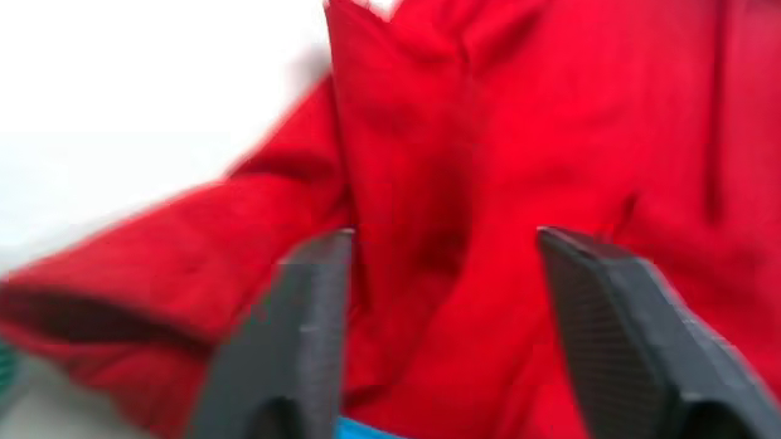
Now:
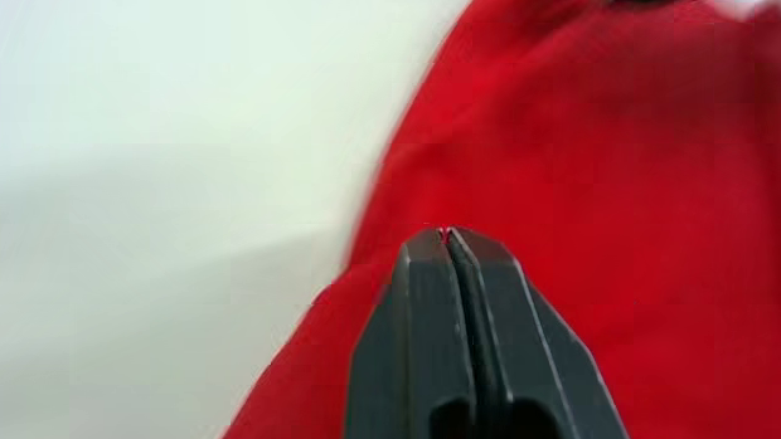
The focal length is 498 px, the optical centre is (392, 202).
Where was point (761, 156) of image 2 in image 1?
[706, 62]
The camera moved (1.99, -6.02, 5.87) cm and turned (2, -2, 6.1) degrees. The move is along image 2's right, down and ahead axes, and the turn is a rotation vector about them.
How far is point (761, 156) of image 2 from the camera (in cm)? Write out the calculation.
In image 1: (706, 62)
Lens distortion: small
Without the rotation = (706, 62) rotated by (-2, 2, -6.1) degrees = (711, 44)
Disparity in y = 44 - 156 = -112 px
Pixels from centre = 44 - 202 = -158 px
Depth = (focal length * move down - pixels from centre * move ahead) / disparity = (498 * (-6.02) - (-158) * 5.87) / (-112) = (-2997.96 - (-927.46)) / (-112) = -2070.5 / (-112) = 18.5 cm
